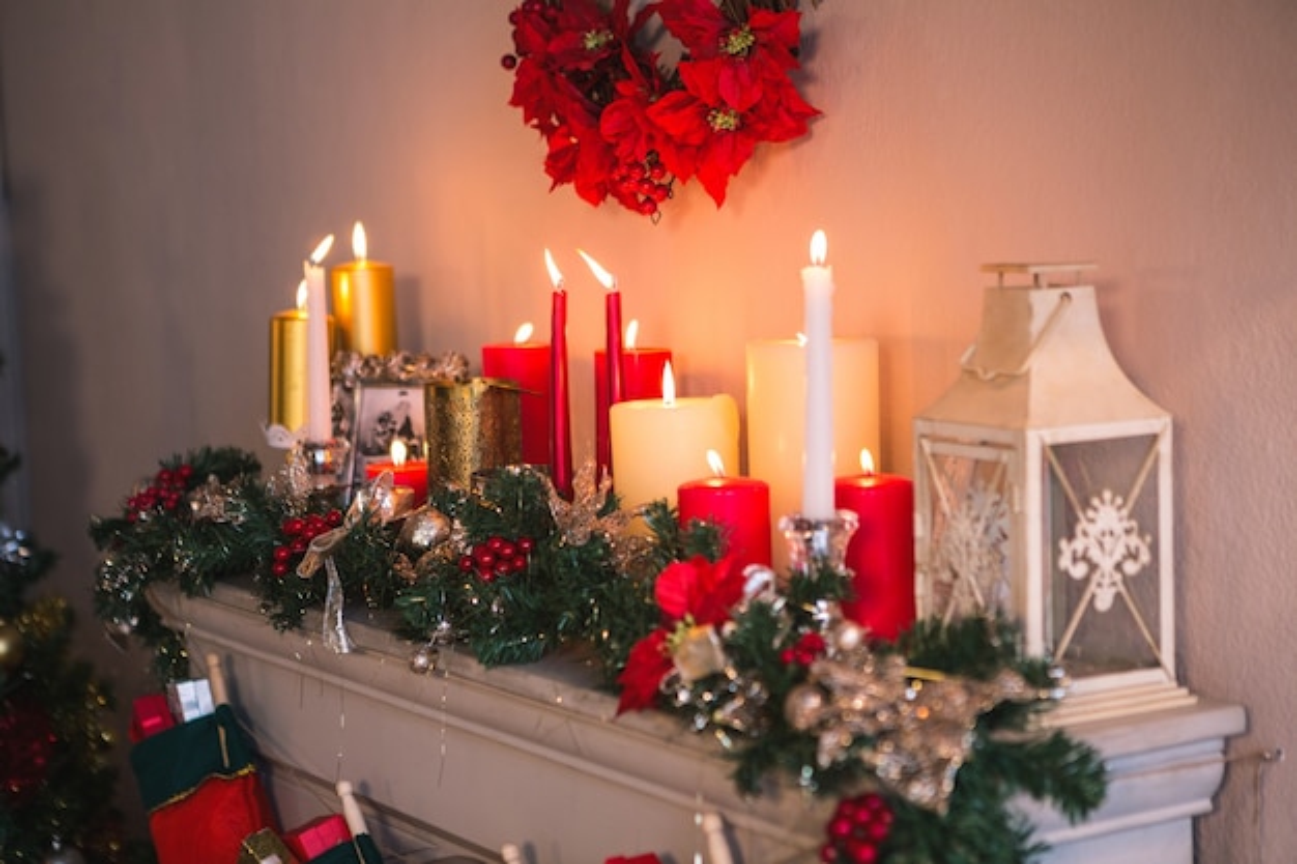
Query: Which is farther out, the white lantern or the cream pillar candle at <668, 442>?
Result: cream pillar candle
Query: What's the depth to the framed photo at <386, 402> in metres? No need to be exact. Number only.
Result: 2.7
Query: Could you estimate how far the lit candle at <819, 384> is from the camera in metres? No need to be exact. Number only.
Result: 1.9
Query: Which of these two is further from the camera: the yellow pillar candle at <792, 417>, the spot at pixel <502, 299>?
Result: spot at pixel <502, 299>
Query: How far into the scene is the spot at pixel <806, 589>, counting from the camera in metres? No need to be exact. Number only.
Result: 1.9
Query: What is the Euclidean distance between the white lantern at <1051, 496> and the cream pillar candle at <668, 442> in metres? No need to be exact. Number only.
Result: 0.4
